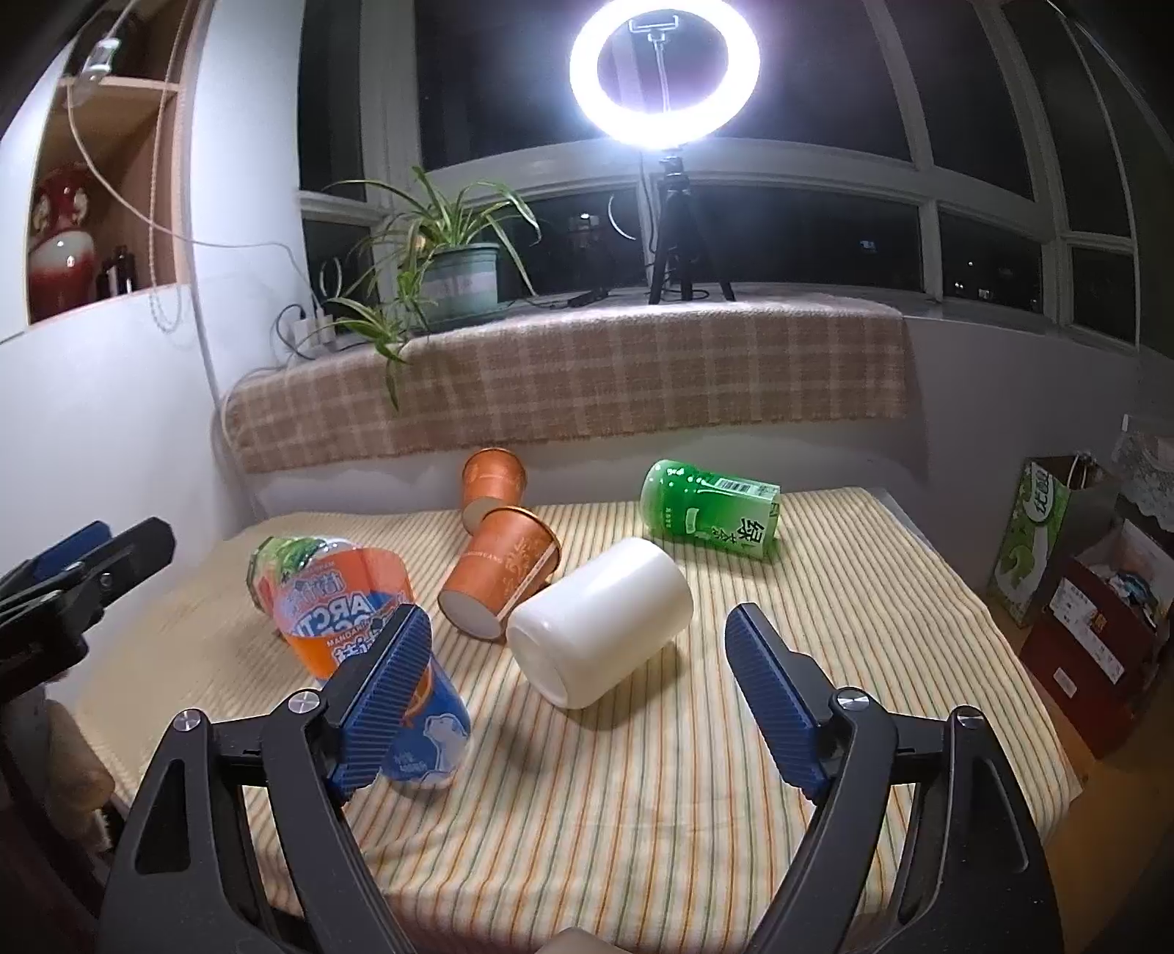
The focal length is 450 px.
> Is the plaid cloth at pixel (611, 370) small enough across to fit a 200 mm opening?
Yes
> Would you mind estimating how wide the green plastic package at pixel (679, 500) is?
61 mm
